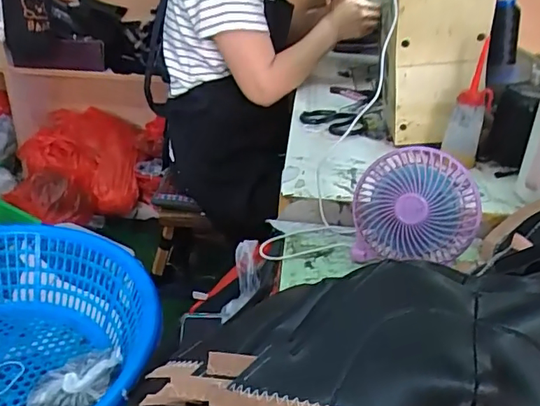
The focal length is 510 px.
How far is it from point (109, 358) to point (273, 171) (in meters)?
0.547

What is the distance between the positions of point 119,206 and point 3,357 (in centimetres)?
115.6

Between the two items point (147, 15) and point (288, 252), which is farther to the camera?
point (147, 15)

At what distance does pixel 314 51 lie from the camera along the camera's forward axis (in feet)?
3.708

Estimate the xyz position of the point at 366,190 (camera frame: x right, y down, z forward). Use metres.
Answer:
(0.109, -0.015, 0.577)

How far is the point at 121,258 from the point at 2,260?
225 mm

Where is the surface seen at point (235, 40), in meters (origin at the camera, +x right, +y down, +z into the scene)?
(-0.066, -0.312, 0.979)

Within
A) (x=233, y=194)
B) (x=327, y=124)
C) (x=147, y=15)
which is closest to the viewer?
(x=327, y=124)

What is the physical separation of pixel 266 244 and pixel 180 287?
0.846 meters

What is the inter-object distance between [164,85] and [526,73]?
105.2 centimetres

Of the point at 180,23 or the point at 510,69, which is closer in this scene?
the point at 510,69

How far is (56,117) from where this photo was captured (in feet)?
6.268

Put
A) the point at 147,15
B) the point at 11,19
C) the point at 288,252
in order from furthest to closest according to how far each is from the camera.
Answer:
the point at 147,15 → the point at 11,19 → the point at 288,252

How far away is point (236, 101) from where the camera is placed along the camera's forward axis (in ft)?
3.458

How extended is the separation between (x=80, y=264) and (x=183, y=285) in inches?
21.26

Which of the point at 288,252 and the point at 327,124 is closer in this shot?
the point at 288,252

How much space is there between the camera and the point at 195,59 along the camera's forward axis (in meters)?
1.054

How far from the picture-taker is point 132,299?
2.638 ft

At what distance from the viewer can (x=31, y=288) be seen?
0.897 m

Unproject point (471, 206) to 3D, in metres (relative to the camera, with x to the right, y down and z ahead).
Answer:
(0.211, 0.003, 0.536)

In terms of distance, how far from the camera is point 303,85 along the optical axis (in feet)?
3.852

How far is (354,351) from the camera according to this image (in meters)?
0.347

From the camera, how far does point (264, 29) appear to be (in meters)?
1.004
